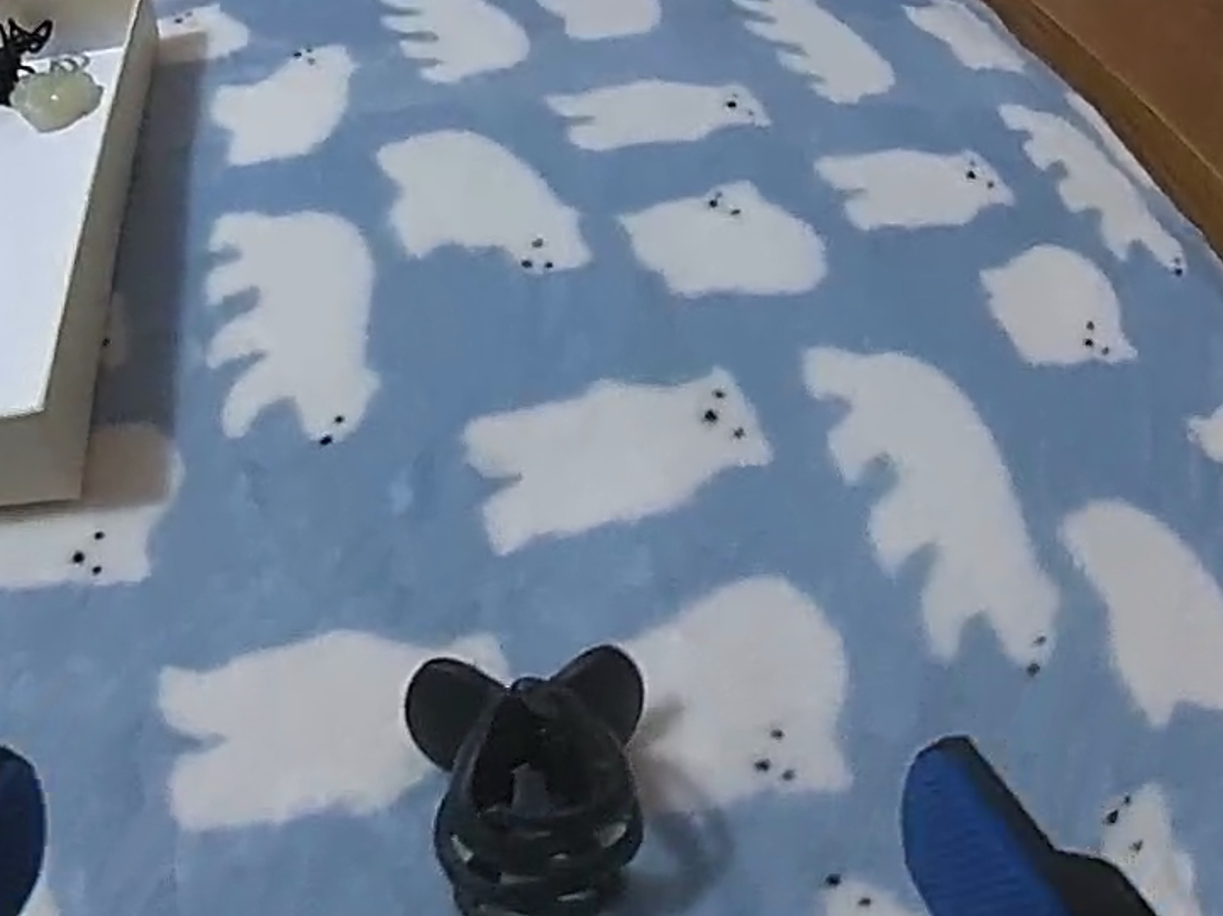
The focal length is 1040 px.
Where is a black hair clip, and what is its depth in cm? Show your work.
Pixel: (544, 815)
Edge pixels: (441, 802), (633, 787)
Span in the image = sqrt((633 - 441)**2 + (802 - 787)**2) = 193 px
True span ~ 3.2 cm
Depth = focal length * true span / span in the image = 1040 * 3.2 / 193 = 17.2 cm
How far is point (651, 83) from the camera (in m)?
0.361
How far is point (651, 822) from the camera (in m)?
0.198
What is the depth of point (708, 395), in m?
0.268
